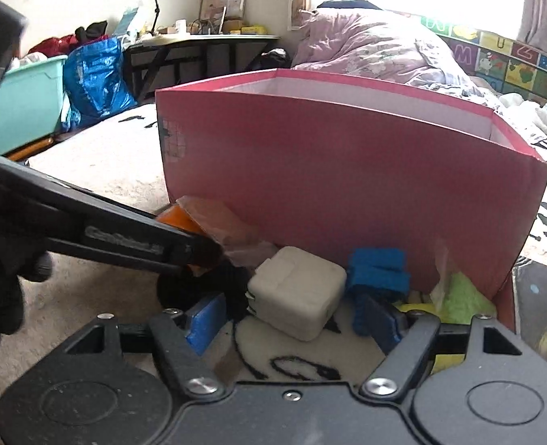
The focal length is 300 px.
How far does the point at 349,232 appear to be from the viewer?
0.582 ft

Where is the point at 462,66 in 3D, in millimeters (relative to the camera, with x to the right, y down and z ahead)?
(967, -827, 1183)

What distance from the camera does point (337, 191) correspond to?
169 millimetres

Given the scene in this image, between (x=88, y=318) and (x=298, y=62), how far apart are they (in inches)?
52.86

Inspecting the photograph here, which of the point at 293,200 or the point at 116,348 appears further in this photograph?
the point at 293,200

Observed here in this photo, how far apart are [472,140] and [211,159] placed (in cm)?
16.6

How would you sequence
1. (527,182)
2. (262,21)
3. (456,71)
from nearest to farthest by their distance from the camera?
(527,182)
(456,71)
(262,21)

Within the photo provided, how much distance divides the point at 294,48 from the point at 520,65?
1.296 meters

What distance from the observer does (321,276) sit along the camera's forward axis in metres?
0.159

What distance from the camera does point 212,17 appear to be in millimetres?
1664

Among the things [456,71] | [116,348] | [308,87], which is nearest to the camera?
[116,348]

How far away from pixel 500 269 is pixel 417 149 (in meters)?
0.088

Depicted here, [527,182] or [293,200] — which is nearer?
[527,182]

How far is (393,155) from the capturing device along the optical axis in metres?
0.142

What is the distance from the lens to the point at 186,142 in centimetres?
21.5

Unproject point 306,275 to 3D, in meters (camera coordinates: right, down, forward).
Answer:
(0.017, 0.028, 0.160)

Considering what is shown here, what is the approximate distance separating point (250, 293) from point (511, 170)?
15.0 cm

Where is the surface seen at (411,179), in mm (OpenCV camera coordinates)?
(71, -23, 142)

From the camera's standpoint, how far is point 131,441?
0.038 meters

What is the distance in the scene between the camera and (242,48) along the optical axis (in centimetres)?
173.1

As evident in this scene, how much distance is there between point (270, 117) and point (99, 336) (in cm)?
14.1

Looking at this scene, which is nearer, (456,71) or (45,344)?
(45,344)

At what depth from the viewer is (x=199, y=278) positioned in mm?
184
